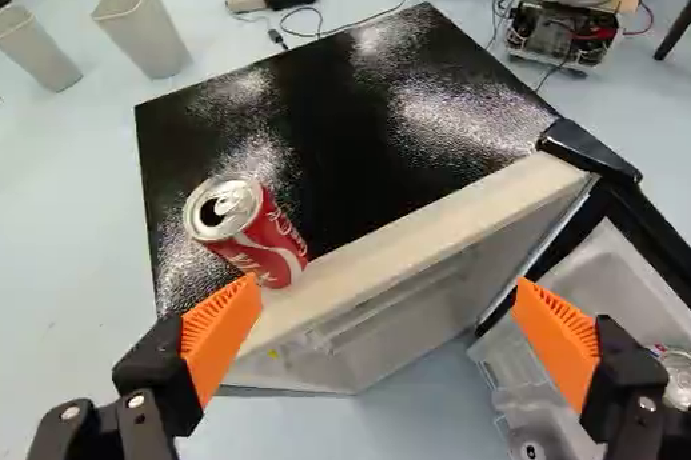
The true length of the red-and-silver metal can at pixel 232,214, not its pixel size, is 4in.
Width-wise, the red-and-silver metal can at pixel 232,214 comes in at 2in.
